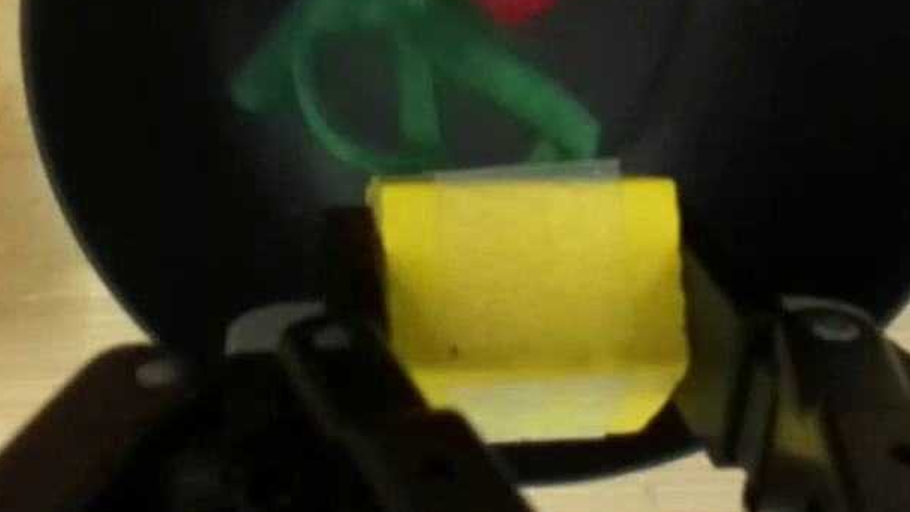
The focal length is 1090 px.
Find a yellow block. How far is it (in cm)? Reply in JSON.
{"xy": [537, 300], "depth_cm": 14.9}
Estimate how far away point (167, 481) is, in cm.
11.2
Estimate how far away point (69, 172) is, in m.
0.220
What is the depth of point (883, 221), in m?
0.206
